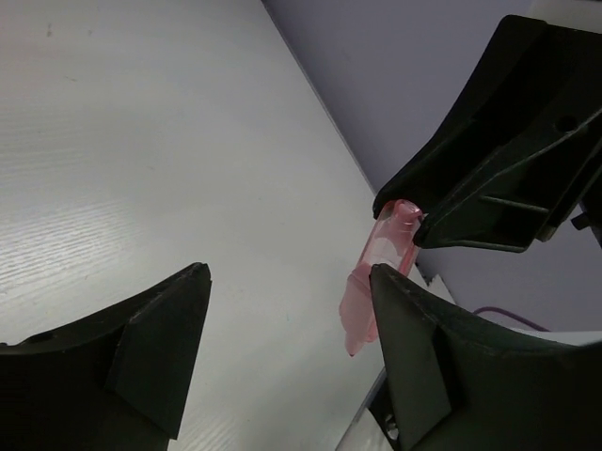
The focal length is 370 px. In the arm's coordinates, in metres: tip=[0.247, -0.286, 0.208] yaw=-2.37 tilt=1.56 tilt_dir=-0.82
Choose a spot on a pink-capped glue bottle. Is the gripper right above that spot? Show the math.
Pink-capped glue bottle: at (389, 244)
Spot straight below the gripper: (107, 377)
Offset right in the image ≈ 0.037 m
Offset up in the image ≈ 0.018 m
Image right, in the arm's axes = (cos(yaw), sin(yaw)) = (cos(-2.37), sin(-2.37)) = (-0.717, -0.697)
Image up, in the arm's axes = (-sin(yaw), cos(yaw)) = (0.697, -0.717)
Move = offset right × image right + offset up × image up = 0.037 × (-0.717, -0.697) + 0.018 × (0.697, -0.717) = (-0.014, -0.039) m
New position = tip + move = (0.247, -0.286) + (-0.014, -0.039) = (0.233, -0.325) m
Length of the move = √((-0.014)² + (-0.039)²) = 0.041 m
Lined up (within 0.02 m)? 0.041 ≥ 0.02, so no
